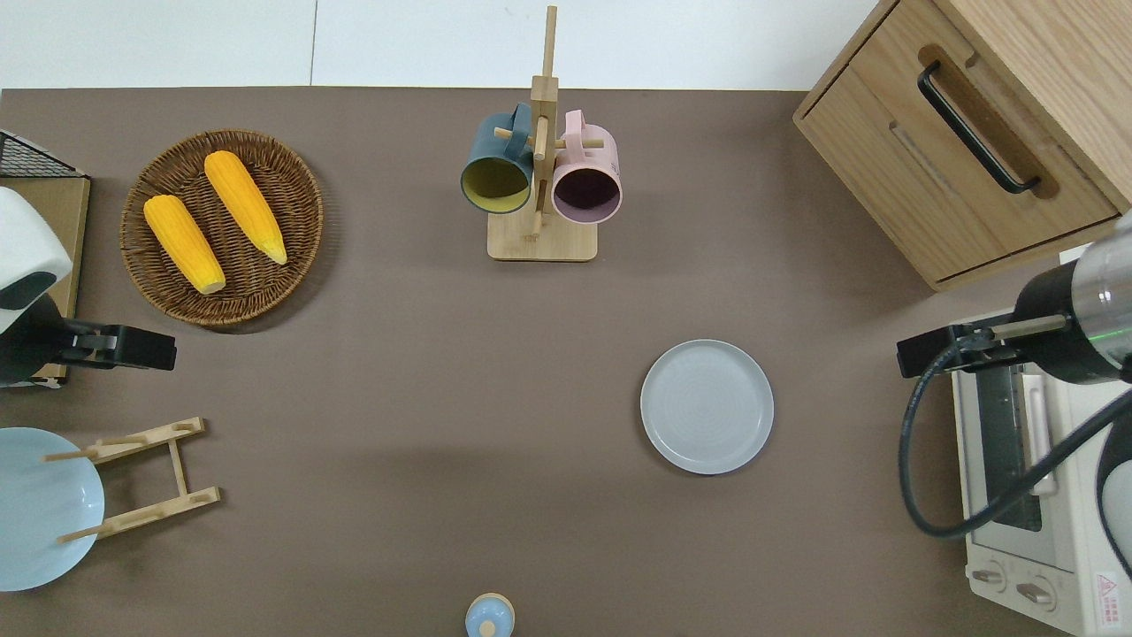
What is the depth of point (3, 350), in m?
0.384
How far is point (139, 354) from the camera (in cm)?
45.7
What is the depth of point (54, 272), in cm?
36.5
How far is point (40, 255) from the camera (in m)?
0.357
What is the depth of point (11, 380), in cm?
40.9
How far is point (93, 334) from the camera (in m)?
0.450
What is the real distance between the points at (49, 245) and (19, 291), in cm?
3.1
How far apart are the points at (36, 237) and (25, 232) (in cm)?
0.7
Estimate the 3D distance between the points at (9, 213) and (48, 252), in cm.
3.3
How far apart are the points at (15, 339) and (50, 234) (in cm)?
7.7
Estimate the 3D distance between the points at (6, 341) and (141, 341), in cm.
8.3
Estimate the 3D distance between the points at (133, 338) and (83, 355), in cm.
3.3
